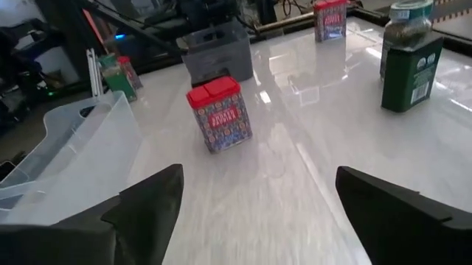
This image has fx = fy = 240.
Looking at the image, how far left or right of the fingertips is the red-lidded container located at column 215, row 98, in millimetres? Tell me briefly.
From here, 42 mm left.

Looking at the image, how far left or right of the fingertips is the green-lidded jar located at column 408, row 26, in millimetres? Tell me briefly.
From here, 218 mm right.

How much further along its pointing direction must the tool tip go to reach the level of the green-lidded jar located at column 408, row 26, in millimetres? Tell me briefly.
Something like 258 mm.

Is moving up or moving down in the wrist cam view what aims the gripper at the green-lidded jar located at column 408, row 26? Answer in a sentence.
Go up to aim at the green-lidded jar located at column 408, row 26.

Distance the end effector must still advance to draw level with the red-lidded container located at column 215, row 98, in millimetres? Tell me briefly.
199 mm.

